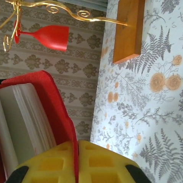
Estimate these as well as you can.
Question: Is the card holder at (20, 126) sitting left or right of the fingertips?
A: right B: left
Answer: B

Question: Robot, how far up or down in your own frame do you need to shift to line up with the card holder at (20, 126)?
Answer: 1.8 centimeters up

